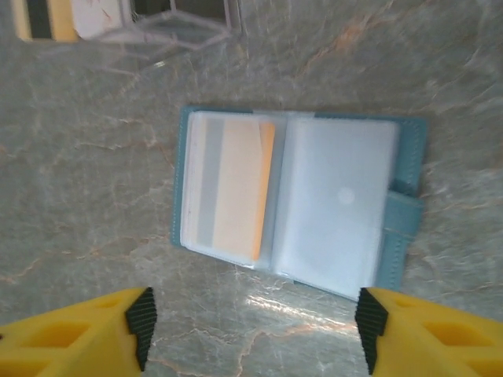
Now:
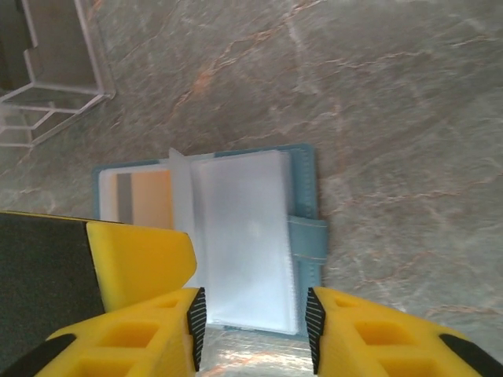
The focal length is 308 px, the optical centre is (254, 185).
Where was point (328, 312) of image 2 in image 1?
on the gripper
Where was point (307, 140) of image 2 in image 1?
[465, 125]
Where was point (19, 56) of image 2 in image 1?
out of view
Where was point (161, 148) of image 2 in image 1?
[286, 102]
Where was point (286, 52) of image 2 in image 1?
[466, 17]
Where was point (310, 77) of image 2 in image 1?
[489, 52]
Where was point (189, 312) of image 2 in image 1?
on the gripper
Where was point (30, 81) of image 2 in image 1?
[170, 8]
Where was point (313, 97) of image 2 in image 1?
[486, 78]
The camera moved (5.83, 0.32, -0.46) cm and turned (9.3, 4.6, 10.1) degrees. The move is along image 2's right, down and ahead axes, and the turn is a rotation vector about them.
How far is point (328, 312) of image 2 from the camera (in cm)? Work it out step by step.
Match in image 1: it moves with the camera, so can't triangulate
Estimated depth ~ 7.3 cm
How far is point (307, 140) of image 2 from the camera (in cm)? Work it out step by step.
Match in image 1: (465, 125)
Lens distortion: small
Corrected for the turn = (465, 125) rotated by (-9.3, -4.6, -10.1) degrees = (417, 146)
Parallax in x = 417 - 307 = 110 px
Pixels from centre = 417 - 254 = 163 px
Depth = (focal length * move right - pixels from centre * move ahead) / parallax = (308 * 5.83 - 163 * (-0.46)) / 110 = (1795.64 - (-74.98)) / 110 = 1870.62 / 110 = 17.0 cm
